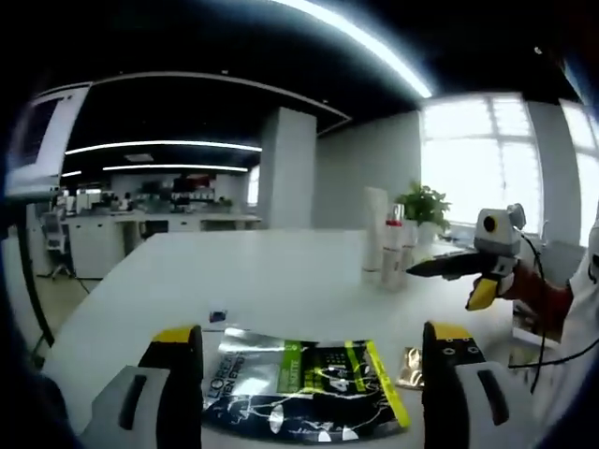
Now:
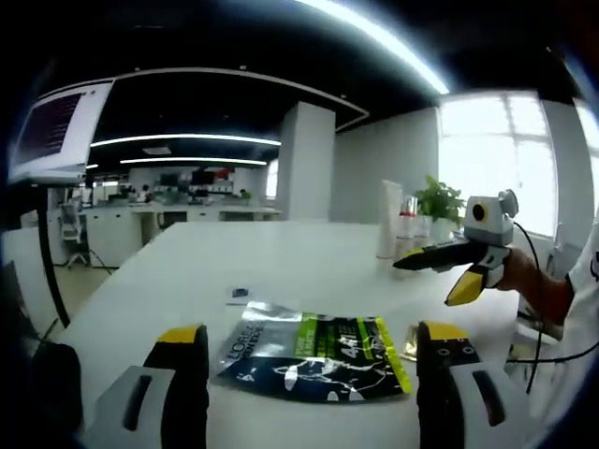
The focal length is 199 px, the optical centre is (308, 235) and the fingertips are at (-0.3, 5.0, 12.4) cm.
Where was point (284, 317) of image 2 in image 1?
[265, 346]
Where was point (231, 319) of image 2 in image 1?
[208, 350]
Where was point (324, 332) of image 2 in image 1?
[310, 363]
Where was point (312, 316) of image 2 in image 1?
[295, 344]
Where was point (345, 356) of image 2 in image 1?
[335, 390]
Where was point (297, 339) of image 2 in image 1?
[280, 372]
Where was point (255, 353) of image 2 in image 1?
[235, 390]
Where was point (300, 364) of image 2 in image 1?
[286, 401]
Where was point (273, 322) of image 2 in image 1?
[254, 352]
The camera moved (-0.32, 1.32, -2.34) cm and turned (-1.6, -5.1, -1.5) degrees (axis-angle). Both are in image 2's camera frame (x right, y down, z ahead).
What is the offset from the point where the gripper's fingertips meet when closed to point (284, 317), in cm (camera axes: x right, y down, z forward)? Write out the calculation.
Same point in image 1: (265, 346)
Lens distortion: too large to triangulate
Depth by eye ≈ 18.5 cm
Right of the camera ≈ -2.3 cm
Down from the camera ≈ 8.1 cm
Offset = (right, down, depth) - fingertips = (-2.3, 8.1, 18.5) - (-0.3, 5.0, 12.4) = (-2.0, 3.1, 6.1) cm
If I closed now, would that point be between the fingertips? no
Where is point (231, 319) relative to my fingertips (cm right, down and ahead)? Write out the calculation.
Same point in image 1: (208, 350)
Lens distortion: too large to triangulate
Depth by eye ≈ 17.4 cm
Right of the camera ≈ -7.6 cm
Down from the camera ≈ 8.3 cm
Offset = (right, down, depth) - fingertips = (-7.6, 8.3, 17.4) - (-0.3, 5.0, 12.4) = (-7.3, 3.3, 5.0) cm
If I closed now, would that point be between the fingertips? no
